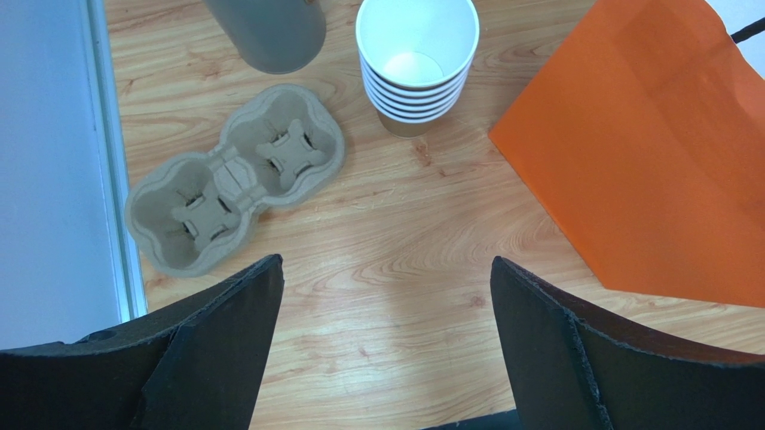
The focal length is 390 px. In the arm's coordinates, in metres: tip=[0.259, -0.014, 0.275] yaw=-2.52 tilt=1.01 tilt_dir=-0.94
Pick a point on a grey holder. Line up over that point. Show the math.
Grey holder: pixel (198, 203)
Going straight down, the gripper lands at: (390, 271)
Gap right in the image ~ -0.197 m
Gap up in the image ~ 0.066 m
Image right, in the arm's axes = (cos(yaw), sin(yaw)) = (cos(-2.52), sin(-2.52)) = (-0.813, -0.582)
Image up, in the arm's axes = (-sin(yaw), cos(yaw)) = (0.582, -0.813)
Move = gap right * image right + gap up * image up = -0.197 * (-0.813, -0.582) + 0.066 * (0.582, -0.813) = (0.199, 0.061) m
Goal = tip + move = (0.259, -0.014) + (0.199, 0.061) = (0.458, 0.047) m
Distance to move = sqrt(0.199**2 + 0.061**2) = 0.208 m
Lined up before the move (within 0.02 m)? 0.208 >= 0.02, so no
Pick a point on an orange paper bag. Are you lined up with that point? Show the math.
Orange paper bag: pixel (628, 135)
Going straight down, the gripper lands at: (390, 271)
Gap right in the image ~ 0.149 m
Gap up in the image ~ 0.084 m
Image right, in the arm's axes = (cos(yaw), sin(yaw)) = (cos(-2.52), sin(-2.52)) = (-0.813, -0.582)
Image up, in the arm's axes = (-sin(yaw), cos(yaw)) = (0.582, -0.813)
Move = gap right * image right + gap up * image up = 0.149 * (-0.813, -0.582) + 0.084 * (0.582, -0.813) = (-0.072, -0.155) m
Goal = tip + move = (0.259, -0.014) + (-0.072, -0.155) = (0.187, -0.169) m
Distance to move = sqrt((-0.072)**2 + (-0.155)**2) = 0.171 m
Lined up (within 0.02 m)? 0.171 >= 0.02, so no
